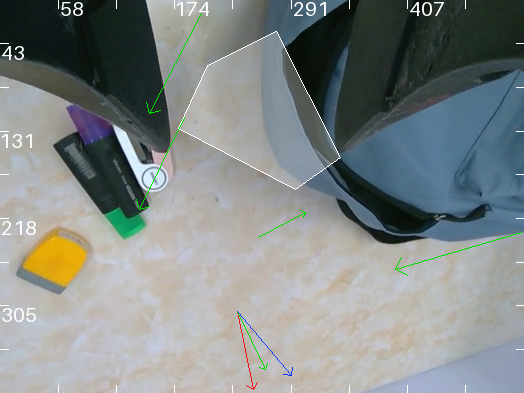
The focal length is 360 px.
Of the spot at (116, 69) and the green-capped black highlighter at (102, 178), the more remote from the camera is the green-capped black highlighter at (102, 178).
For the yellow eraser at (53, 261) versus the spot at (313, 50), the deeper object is the yellow eraser at (53, 261).
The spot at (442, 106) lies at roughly 286 mm from the camera.
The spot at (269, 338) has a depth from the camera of 474 mm.
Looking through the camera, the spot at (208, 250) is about 385 mm away.
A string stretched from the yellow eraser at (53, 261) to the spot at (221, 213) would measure 164 mm.
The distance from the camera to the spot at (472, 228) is 383 mm.
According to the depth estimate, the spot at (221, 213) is 373 mm from the camera.
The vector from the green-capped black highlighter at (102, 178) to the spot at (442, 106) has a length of 285 mm.
